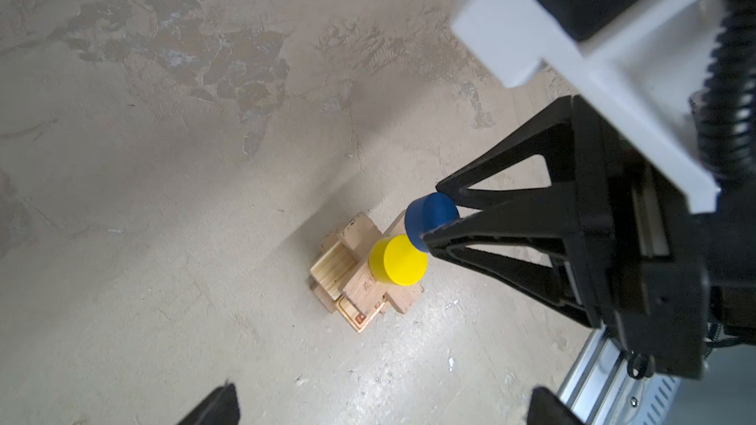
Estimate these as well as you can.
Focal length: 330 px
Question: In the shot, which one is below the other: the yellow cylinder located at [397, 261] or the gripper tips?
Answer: the gripper tips

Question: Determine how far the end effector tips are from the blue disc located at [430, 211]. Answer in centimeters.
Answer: 10.0cm

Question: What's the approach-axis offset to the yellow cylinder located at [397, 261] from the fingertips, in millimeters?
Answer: 104mm

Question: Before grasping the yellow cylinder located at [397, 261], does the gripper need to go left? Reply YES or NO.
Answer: NO

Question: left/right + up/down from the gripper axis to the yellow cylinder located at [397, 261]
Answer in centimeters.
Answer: 1.1cm to the right and 4.7cm down

